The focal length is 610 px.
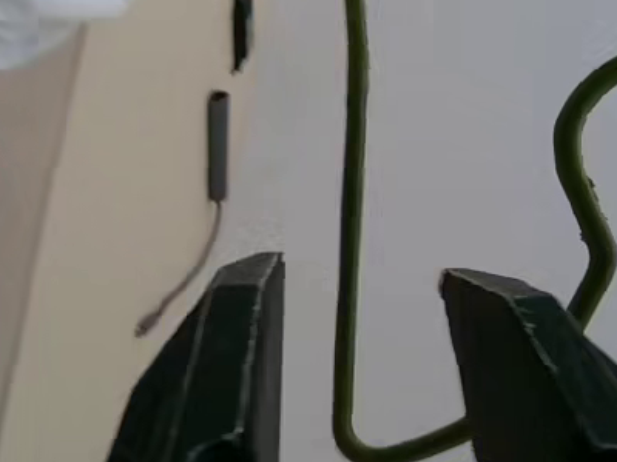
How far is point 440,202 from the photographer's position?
616 millimetres

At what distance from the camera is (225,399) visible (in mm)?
62

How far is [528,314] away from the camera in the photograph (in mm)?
74

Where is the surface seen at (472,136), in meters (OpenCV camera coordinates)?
(0.166, -0.096, 0.613)

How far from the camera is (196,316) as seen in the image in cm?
7.4

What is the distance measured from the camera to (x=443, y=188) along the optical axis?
0.62 meters

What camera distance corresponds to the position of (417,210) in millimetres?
617

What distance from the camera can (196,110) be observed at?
0.51 metres

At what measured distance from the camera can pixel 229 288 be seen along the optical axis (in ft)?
0.26

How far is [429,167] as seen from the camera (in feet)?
2.04

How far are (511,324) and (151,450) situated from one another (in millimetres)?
45

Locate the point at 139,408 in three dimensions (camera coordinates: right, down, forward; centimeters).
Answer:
(-1.8, 1.9, 6.5)

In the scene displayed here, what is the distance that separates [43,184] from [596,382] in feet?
0.99

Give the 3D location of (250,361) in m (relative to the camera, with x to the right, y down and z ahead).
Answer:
(-0.006, 0.014, 0.066)
